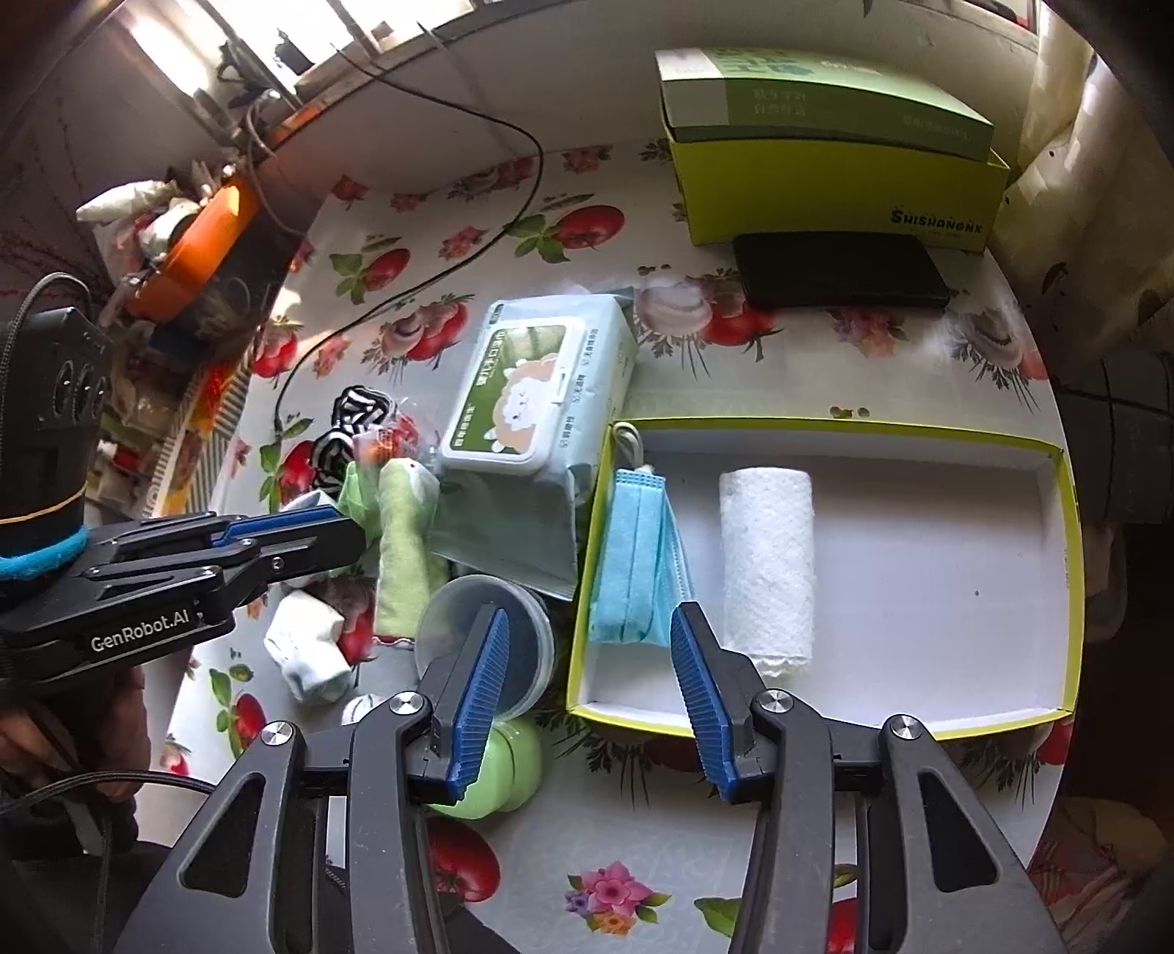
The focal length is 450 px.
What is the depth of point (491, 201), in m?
0.425
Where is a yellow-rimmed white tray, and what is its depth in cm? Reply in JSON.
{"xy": [954, 573], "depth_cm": 18.2}
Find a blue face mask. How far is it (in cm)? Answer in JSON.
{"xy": [632, 551], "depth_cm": 21.1}
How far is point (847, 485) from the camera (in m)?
0.219
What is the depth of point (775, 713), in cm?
7.3
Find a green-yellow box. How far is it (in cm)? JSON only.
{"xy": [830, 155], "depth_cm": 20.5}
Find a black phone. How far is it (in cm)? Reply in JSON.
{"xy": [837, 272], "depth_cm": 25.7}
